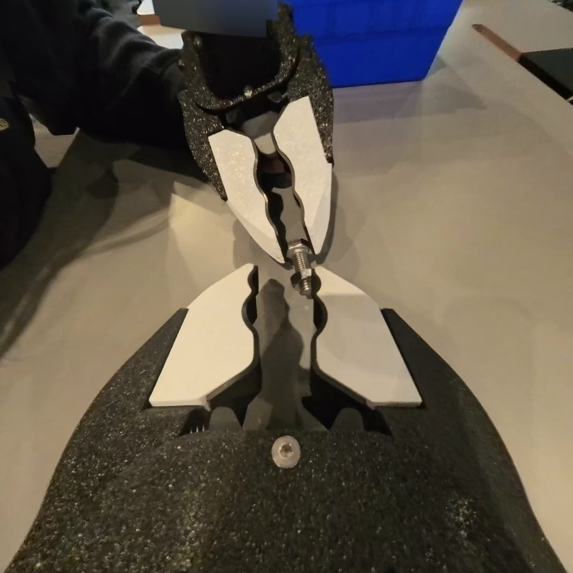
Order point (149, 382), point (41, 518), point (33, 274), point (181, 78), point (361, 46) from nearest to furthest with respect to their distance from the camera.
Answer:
point (41, 518)
point (149, 382)
point (33, 274)
point (181, 78)
point (361, 46)

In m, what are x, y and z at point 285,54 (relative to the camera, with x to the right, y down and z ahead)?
(0.000, -0.133, 0.138)

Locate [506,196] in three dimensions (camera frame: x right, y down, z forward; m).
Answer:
(0.194, -0.079, 0.212)

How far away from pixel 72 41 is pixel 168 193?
0.158 meters

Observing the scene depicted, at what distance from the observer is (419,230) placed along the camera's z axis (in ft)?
0.652

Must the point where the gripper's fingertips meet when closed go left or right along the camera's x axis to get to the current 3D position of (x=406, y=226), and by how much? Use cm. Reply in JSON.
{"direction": "right", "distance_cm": 10.0}

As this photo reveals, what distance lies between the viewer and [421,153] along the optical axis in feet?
0.807

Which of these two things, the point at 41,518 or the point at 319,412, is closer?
the point at 41,518

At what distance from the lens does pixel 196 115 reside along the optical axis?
153 millimetres

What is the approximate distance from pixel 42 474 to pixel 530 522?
20.4cm

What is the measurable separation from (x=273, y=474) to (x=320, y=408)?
103 millimetres

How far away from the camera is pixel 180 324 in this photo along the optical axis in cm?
8.6

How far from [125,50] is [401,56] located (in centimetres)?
30.1

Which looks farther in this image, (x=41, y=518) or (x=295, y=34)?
(x=295, y=34)

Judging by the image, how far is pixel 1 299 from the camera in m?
0.184

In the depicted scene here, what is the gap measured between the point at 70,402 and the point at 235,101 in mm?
209

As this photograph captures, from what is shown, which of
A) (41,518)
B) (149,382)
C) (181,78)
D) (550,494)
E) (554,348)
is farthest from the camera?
(181,78)

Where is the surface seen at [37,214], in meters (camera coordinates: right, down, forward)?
(-0.230, -0.066, 0.222)

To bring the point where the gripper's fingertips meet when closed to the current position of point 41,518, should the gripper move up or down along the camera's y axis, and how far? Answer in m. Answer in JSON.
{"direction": "down", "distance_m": 0.052}

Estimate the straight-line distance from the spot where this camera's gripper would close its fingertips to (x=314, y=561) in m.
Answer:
0.118

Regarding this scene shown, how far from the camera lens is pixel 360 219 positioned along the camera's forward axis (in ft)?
0.680

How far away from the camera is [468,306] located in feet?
0.542

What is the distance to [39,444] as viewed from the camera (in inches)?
5.37

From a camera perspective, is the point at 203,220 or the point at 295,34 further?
the point at 203,220

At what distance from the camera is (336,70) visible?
29.8cm

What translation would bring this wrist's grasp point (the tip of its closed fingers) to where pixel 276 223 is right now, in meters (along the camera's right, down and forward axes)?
(-0.009, -0.045, 0.067)

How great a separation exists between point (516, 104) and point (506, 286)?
26.5 cm
